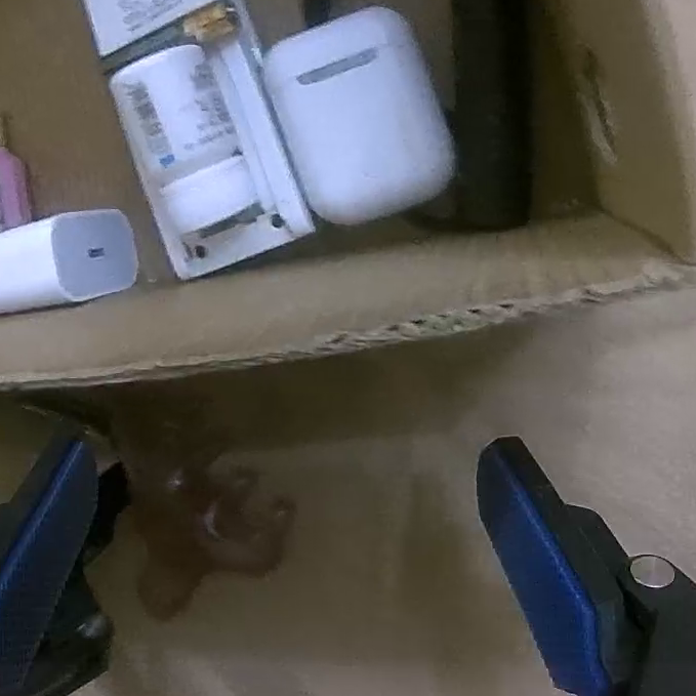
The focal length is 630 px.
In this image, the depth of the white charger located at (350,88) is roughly 0.16 m.
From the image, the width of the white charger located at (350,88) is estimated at 0.04 m.
